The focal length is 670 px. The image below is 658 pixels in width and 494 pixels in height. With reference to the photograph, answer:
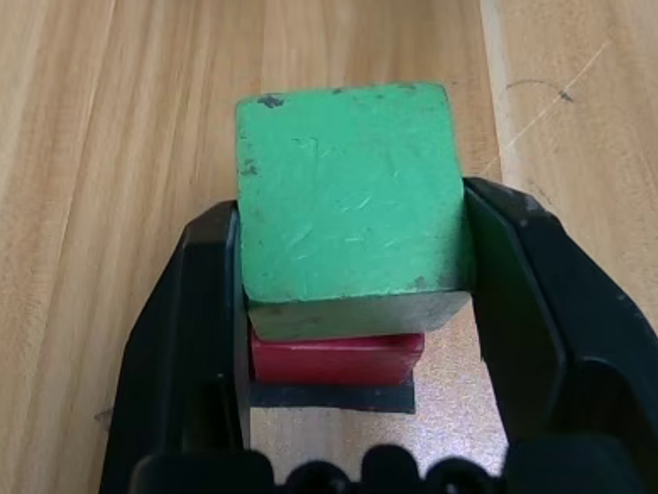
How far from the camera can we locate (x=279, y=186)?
121mm

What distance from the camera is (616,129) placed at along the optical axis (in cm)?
23.3

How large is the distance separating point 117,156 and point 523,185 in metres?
0.13

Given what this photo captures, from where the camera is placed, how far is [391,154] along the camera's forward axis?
124 mm

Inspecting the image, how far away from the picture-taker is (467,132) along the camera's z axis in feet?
0.75

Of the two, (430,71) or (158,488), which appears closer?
(158,488)

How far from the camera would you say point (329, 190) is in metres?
0.12

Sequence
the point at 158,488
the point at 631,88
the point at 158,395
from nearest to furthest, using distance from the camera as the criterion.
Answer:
1. the point at 158,488
2. the point at 158,395
3. the point at 631,88

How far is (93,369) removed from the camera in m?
0.19

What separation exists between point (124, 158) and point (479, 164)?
11.7 centimetres

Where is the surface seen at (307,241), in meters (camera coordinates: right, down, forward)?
(-0.004, -0.001, 0.119)

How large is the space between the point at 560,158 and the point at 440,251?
126 mm

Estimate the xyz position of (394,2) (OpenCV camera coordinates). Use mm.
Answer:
(25, -93, 248)

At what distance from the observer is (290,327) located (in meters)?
0.13

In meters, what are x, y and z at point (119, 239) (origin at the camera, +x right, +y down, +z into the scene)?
(-0.065, -0.002, 0.203)

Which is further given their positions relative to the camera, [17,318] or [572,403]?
[17,318]

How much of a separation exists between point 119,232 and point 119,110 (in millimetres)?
46

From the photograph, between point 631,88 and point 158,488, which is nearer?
point 158,488

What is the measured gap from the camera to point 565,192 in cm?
22.2

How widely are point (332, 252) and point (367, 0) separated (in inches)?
6.34

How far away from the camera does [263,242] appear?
4.66 inches

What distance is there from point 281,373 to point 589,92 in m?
0.15

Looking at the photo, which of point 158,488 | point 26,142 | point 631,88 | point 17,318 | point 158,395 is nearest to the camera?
point 158,488
